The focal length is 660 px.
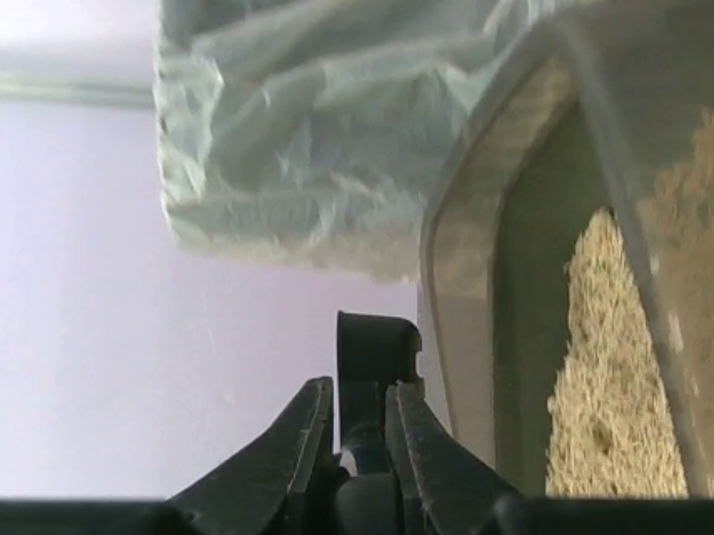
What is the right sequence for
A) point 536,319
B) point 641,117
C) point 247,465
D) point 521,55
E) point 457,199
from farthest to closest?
point 536,319 → point 457,199 → point 521,55 → point 641,117 → point 247,465

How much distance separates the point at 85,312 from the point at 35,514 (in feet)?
3.099

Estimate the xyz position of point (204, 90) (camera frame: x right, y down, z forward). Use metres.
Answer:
(-0.090, -0.104, 0.397)

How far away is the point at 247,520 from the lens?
68mm

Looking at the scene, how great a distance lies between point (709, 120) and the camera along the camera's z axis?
171 millimetres

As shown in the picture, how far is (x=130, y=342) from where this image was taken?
2.961ft

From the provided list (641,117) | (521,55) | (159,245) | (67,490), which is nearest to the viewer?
(641,117)

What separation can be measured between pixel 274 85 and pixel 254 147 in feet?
0.129

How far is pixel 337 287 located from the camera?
0.956 m

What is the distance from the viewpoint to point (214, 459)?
0.872m

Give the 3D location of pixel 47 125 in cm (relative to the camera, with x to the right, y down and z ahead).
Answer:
(-44.9, -20.5, 97.2)

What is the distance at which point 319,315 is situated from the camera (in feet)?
3.091

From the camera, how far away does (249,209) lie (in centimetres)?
44.4

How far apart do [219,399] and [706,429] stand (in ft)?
2.644

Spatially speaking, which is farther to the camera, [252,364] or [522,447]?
[252,364]

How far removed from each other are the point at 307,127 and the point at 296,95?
0.021 metres

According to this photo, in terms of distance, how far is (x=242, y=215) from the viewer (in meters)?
0.449

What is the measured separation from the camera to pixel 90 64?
93.5 centimetres

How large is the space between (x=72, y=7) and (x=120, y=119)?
0.193 meters

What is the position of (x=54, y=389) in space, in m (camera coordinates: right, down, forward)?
(-0.407, 0.164, 0.875)

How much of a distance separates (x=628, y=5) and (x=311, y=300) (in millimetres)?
777

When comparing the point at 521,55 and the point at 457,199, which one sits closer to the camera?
the point at 521,55

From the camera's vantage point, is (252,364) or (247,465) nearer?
(247,465)
